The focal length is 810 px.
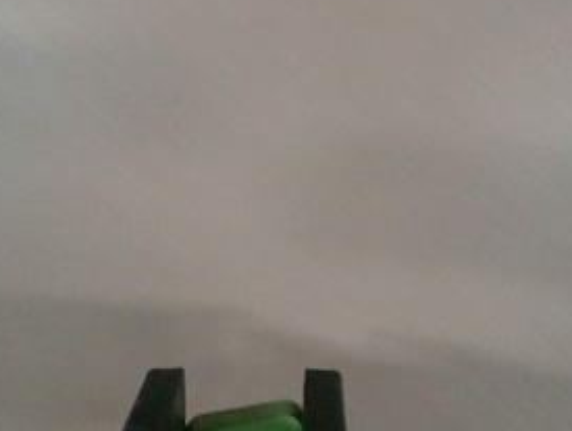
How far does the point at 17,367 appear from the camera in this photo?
0.21 metres

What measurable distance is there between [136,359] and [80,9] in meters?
0.09

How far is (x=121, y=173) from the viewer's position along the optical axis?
8.08 inches

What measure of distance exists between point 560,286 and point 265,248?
2.96 inches

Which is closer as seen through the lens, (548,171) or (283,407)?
(283,407)

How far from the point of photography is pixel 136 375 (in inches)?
8.29

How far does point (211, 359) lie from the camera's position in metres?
0.21

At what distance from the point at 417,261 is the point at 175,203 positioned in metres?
0.06

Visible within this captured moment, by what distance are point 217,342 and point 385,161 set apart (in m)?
0.06

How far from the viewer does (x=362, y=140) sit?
0.664 feet

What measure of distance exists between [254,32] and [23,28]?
5.9 centimetres

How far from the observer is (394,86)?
0.658ft

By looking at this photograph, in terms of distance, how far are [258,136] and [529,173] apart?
2.70 inches

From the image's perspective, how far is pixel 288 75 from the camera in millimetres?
201

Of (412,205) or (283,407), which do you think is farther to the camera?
(412,205)

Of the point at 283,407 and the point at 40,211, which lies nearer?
the point at 283,407

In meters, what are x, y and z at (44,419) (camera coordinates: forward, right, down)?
(0.213, -0.062, 0.052)

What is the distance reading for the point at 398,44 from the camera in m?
0.20

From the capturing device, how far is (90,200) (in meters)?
0.21

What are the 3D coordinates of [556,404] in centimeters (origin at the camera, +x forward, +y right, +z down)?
(20.8, 6.8, 4.8)

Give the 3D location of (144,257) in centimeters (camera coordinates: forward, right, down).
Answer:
(20.7, -3.6, 1.0)
